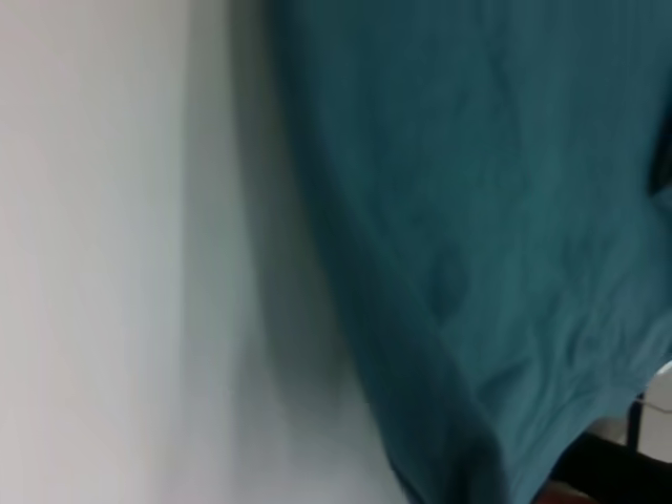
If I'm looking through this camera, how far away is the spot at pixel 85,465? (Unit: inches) around 5.9in
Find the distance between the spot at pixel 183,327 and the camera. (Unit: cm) around 16.4cm
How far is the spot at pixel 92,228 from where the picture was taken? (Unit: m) around 0.142m
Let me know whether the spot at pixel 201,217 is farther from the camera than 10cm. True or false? true
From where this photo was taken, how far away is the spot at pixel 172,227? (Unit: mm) around 158mm
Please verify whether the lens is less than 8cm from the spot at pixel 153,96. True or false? false
